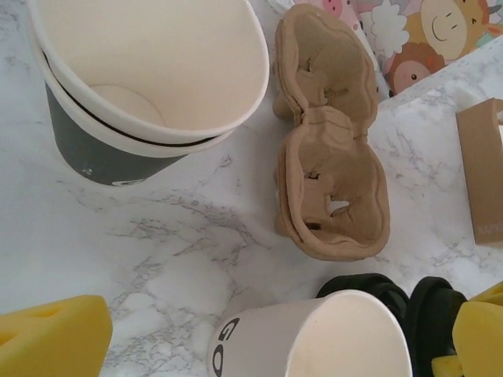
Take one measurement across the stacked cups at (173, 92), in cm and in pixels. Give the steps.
Actual size ~ 8.0 cm
Edges: (50, 92), (264, 92)
Apparent size = 264 - 50 = 214 px
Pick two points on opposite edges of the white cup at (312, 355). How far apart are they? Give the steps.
Actual size ~ 12.9 cm
Edges: (207, 355), (408, 355)
Apparent size = 408 - 207 = 201 px
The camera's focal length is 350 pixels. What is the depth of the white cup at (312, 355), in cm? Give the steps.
Depth = focal length * actual size / apparent size = 350 * 12.9 / 201 = 22.5 cm
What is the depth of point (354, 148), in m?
0.299
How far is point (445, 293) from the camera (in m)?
0.246
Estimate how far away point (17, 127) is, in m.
0.200
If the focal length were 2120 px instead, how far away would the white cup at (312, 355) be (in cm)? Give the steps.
Depth = focal length * actual size / apparent size = 2120 * 12.9 / 201 = 136.1 cm
